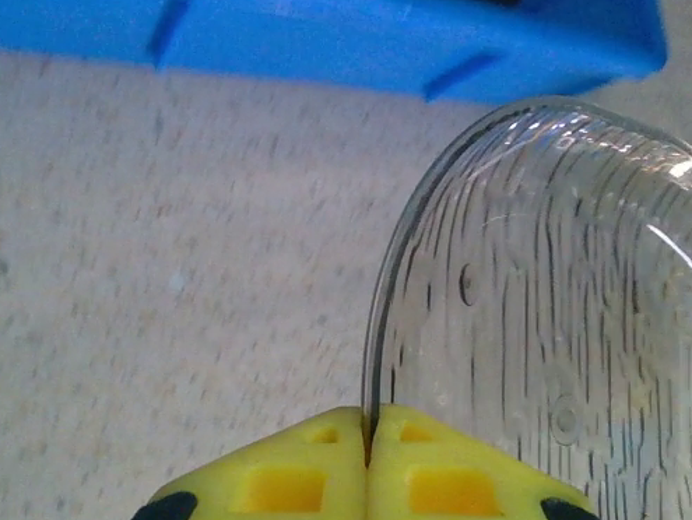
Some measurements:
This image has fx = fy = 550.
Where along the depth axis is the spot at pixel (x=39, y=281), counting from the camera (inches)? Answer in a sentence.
The spot at pixel (x=39, y=281) lies at roughly 8.3 in from the camera.
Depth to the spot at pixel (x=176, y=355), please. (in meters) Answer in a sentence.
The spot at pixel (x=176, y=355) lies at roughly 0.232 m from the camera.
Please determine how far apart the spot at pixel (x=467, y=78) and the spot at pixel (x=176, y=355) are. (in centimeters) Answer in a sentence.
As the crow flies, the spot at pixel (x=467, y=78) to the spot at pixel (x=176, y=355) is 19.4 cm.
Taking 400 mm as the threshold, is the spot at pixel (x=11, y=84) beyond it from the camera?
no
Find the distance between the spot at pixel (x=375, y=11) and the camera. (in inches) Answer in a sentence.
The spot at pixel (x=375, y=11) appears at a camera distance of 7.4 in.
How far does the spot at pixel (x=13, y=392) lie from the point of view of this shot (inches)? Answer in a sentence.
The z-distance from the camera to the spot at pixel (x=13, y=392) is 7.9 in.
